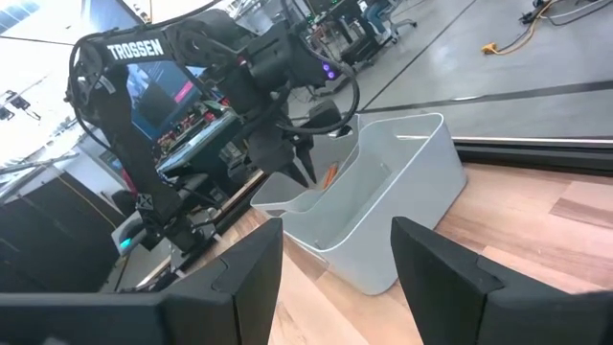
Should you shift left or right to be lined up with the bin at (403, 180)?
Right, that's it.

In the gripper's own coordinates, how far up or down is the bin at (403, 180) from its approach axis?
You'd move 55 mm down.

